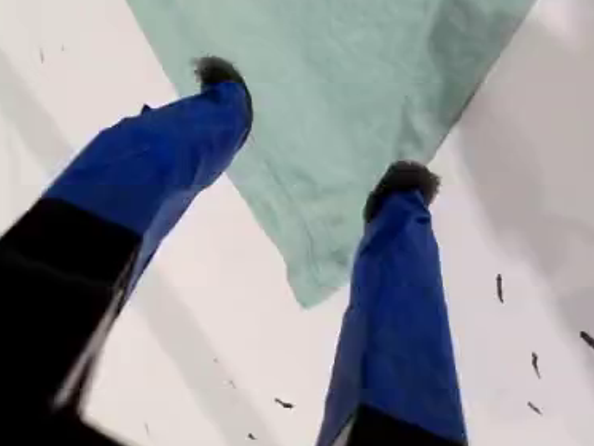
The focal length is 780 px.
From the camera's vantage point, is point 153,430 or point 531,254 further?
point 153,430

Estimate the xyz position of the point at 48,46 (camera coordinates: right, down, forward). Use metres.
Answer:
(-0.133, -0.095, 0.441)

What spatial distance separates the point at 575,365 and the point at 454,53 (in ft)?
0.400

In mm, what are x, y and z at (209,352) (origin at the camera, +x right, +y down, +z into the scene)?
(-43, 65, 395)

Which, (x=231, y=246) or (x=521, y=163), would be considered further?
(x=231, y=246)

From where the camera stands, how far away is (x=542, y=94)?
10.47 inches

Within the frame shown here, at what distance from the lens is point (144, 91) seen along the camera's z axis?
1.302 feet

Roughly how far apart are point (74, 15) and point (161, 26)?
0.067m

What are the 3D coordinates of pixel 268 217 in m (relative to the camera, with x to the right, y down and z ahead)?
(-0.013, -0.003, 0.357)

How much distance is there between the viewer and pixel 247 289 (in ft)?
1.219

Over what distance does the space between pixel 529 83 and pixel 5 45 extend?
32.0 cm

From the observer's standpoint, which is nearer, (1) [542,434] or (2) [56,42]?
(1) [542,434]

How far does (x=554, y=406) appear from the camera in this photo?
0.917 feet

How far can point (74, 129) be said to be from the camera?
0.438m

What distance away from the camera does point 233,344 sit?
38.3 cm

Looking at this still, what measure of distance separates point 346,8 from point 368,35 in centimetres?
1.5

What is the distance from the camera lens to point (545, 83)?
265mm

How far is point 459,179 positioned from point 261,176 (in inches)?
3.93

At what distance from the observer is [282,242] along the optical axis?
1.159ft

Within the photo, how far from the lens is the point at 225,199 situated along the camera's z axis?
14.68 inches

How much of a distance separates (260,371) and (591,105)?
199mm
